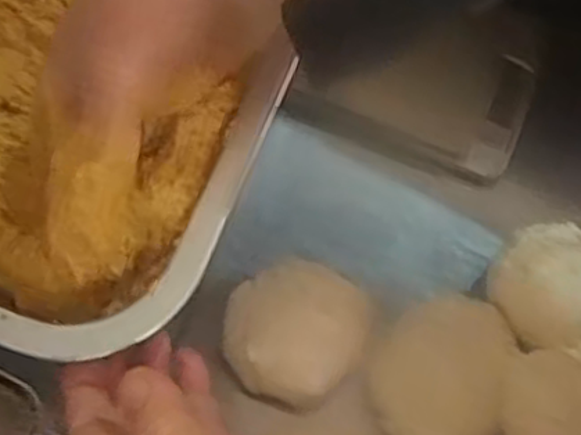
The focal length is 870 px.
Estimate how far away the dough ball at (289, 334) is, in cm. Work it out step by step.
Opposite edges: (221, 334), (370, 334)
Real size ≈ 7.3 cm
Size in the image = 370 − 221 = 149 px
Depth = focal length × real size / size in the image = 870 × 7.3 / 149 = 42.6 cm
